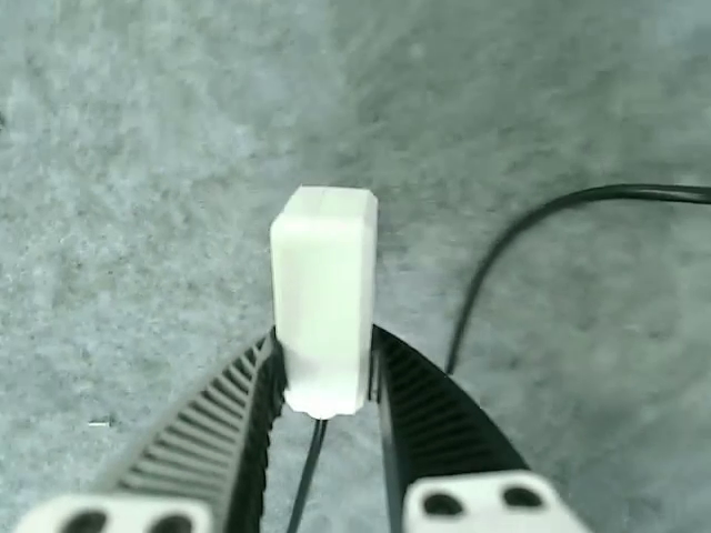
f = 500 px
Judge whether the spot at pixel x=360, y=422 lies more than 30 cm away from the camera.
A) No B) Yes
A
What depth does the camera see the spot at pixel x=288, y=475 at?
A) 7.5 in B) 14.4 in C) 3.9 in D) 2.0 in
A
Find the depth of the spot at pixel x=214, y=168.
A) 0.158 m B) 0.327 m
A
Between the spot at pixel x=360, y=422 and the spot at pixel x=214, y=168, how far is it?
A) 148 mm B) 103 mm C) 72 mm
B
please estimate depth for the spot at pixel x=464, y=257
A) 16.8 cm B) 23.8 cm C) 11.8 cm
A
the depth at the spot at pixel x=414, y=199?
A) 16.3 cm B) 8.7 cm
A
